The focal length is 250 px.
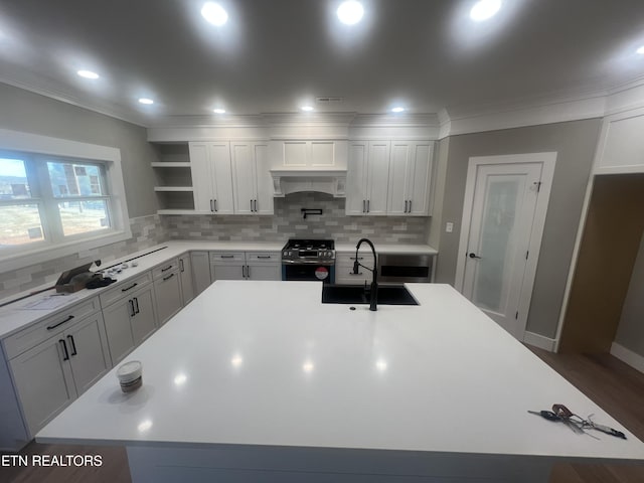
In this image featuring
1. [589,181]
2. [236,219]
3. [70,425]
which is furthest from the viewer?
[236,219]

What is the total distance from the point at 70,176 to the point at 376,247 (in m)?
3.63

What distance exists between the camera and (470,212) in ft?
9.74

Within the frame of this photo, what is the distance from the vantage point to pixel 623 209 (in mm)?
2295

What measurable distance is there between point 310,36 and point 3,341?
2.56 metres

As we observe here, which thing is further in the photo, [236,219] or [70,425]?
[236,219]

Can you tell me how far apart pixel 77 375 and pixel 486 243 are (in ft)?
13.5

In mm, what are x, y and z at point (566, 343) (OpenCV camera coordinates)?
(2567, 1074, 2594)

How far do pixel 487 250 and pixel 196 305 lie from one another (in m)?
3.11

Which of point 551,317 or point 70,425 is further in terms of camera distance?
point 551,317

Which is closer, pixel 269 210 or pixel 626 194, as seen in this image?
pixel 626 194

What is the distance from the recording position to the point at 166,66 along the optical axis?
187 centimetres

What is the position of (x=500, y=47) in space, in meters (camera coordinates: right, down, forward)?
(1.16, -1.26, 1.60)

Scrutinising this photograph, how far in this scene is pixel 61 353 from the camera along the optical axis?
5.86 ft

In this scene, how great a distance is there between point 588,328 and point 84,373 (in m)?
4.70

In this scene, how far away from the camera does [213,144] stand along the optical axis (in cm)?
343

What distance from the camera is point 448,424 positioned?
2.82 ft

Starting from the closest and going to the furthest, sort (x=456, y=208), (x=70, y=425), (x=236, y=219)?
(x=70, y=425), (x=456, y=208), (x=236, y=219)

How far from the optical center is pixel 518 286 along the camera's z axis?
8.99 ft

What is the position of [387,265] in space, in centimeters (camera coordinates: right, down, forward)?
(92, 33, 346)

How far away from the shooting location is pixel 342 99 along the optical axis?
2590 mm

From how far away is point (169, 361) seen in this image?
1.15 metres

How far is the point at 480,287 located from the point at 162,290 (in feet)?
12.7
